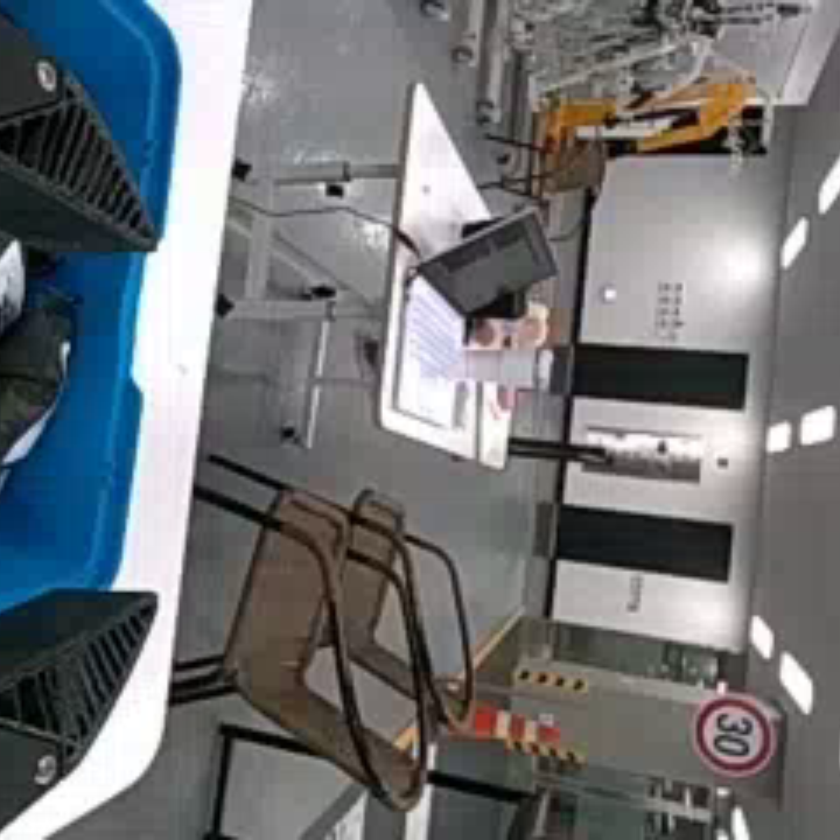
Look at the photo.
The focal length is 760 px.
Which side edge of the image, right or left, would the round red-rimmed sign reach first if pushed sideways along the shortest route out?
=> right
If the round red-rimmed sign were knocked straight sideways toward the closer of the photo's left and right edges, which edge would it head for, left or right?
=> right
